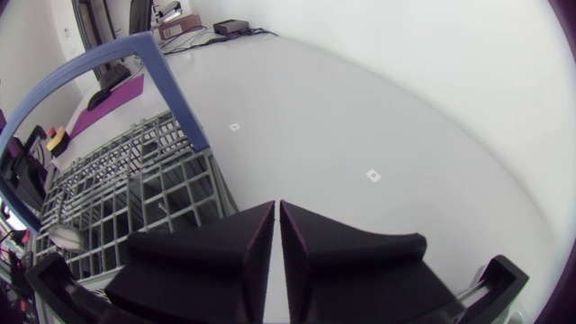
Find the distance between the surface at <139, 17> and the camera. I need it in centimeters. 58.5
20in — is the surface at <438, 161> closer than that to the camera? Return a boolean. True
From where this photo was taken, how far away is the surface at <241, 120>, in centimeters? 35.8
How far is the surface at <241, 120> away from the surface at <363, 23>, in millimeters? 400
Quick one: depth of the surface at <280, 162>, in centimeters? 28.3
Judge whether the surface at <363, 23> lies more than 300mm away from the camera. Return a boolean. True
